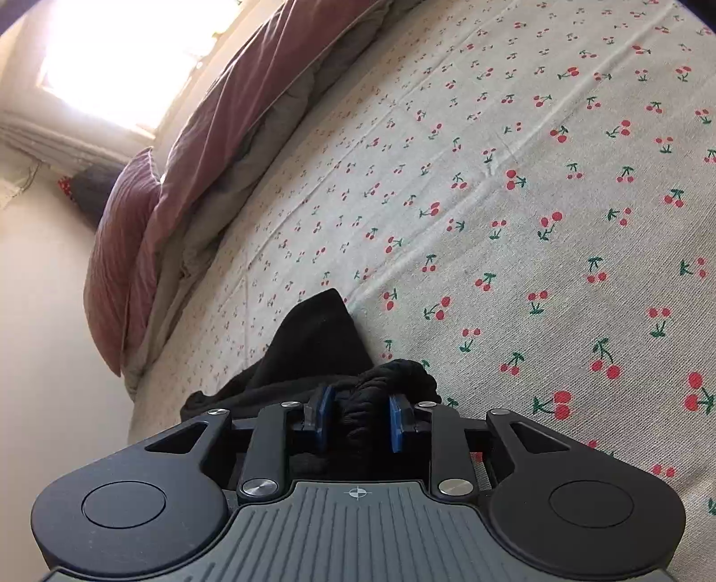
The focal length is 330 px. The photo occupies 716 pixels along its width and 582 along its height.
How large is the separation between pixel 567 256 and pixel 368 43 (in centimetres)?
57.5

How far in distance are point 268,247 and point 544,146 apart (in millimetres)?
332

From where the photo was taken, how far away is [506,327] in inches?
5.69

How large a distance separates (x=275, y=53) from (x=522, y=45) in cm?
42.9

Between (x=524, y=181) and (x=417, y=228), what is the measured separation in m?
0.079

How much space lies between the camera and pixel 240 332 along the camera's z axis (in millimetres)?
382

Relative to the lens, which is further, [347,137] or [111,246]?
[111,246]

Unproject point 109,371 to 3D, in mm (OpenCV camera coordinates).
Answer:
(-1324, 323, 1386)

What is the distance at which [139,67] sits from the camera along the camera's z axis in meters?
1.456

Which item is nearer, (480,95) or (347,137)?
(480,95)

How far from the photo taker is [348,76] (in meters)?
0.477

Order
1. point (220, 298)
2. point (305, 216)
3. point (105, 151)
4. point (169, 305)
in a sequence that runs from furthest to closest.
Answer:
point (105, 151) → point (169, 305) → point (220, 298) → point (305, 216)

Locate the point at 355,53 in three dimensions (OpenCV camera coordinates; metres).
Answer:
(-0.007, -0.467, 0.478)

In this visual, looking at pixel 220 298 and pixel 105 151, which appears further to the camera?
pixel 105 151

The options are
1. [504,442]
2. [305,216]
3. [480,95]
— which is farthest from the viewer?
[305,216]

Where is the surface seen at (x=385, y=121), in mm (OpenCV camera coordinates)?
(27, -197, 309)

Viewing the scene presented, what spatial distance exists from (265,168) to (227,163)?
2.94 inches

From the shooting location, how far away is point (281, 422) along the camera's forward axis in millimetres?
84

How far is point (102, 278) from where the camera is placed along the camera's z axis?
0.708m

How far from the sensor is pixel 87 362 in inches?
51.24

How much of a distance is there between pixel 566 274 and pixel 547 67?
0.172 meters

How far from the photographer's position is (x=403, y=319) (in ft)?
0.649

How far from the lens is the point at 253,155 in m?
0.541
